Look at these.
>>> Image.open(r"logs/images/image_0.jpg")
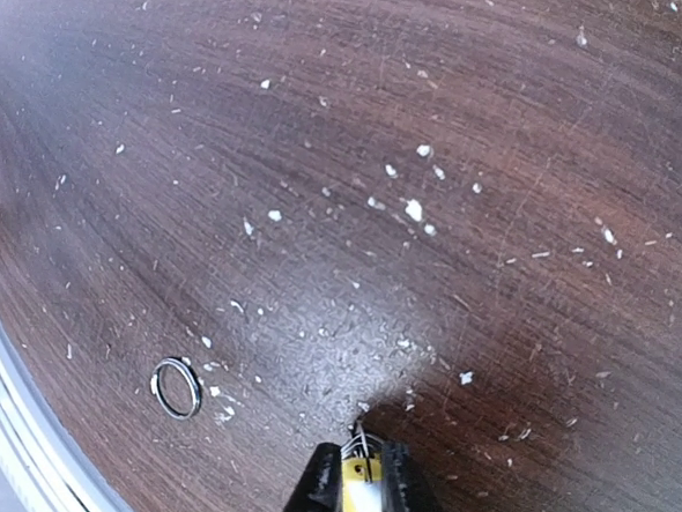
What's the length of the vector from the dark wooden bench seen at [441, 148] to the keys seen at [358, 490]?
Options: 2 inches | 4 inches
4 inches
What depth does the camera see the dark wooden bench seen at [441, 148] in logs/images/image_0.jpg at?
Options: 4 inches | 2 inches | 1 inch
4 inches
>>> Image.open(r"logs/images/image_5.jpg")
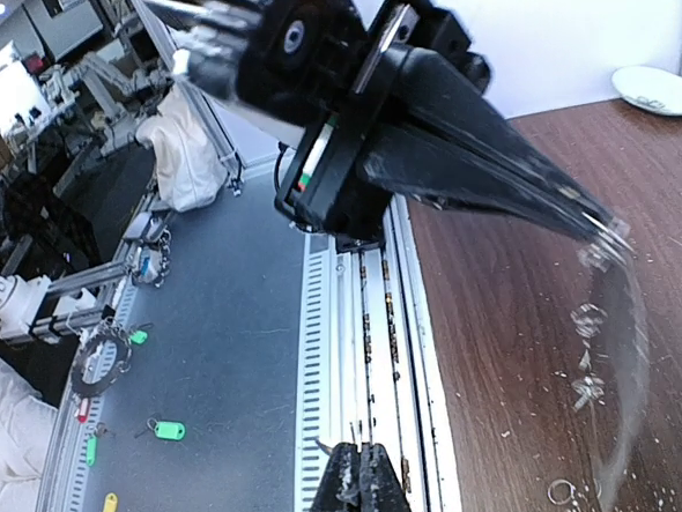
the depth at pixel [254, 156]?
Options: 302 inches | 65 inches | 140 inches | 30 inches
30 inches
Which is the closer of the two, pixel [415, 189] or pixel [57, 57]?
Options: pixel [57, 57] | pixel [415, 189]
pixel [415, 189]
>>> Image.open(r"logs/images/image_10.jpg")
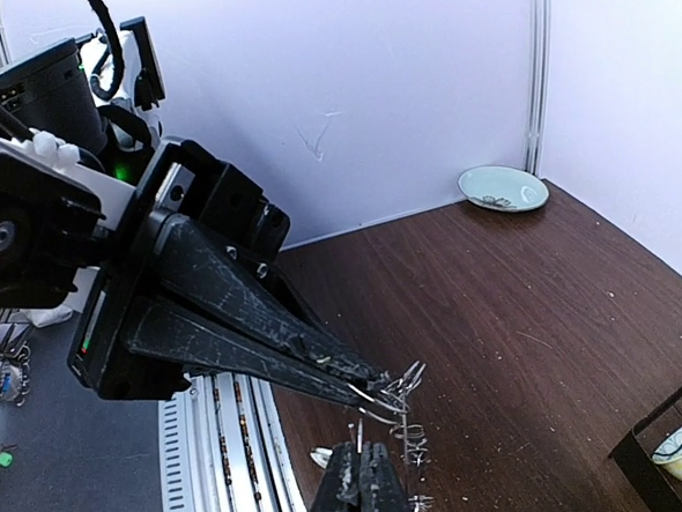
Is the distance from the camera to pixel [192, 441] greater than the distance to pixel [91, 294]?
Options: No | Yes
Yes
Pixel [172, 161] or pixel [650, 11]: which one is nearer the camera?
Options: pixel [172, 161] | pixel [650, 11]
pixel [172, 161]
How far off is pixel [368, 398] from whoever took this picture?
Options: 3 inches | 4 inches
4 inches
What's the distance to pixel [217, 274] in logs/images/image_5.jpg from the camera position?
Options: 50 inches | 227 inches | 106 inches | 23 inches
23 inches
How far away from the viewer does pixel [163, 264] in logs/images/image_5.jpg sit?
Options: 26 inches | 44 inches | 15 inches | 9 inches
26 inches
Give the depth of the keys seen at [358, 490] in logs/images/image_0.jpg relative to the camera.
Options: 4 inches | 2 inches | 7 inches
4 inches
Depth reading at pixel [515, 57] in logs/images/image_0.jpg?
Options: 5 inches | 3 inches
3 inches
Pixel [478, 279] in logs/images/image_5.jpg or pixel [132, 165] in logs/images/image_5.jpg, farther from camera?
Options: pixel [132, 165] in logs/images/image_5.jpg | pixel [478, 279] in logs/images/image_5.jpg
pixel [132, 165] in logs/images/image_5.jpg
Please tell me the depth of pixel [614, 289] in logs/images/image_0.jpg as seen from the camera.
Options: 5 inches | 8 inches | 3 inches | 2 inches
3 inches
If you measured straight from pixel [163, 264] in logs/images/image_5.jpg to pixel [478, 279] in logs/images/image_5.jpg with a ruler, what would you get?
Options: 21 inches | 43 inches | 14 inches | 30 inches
21 inches
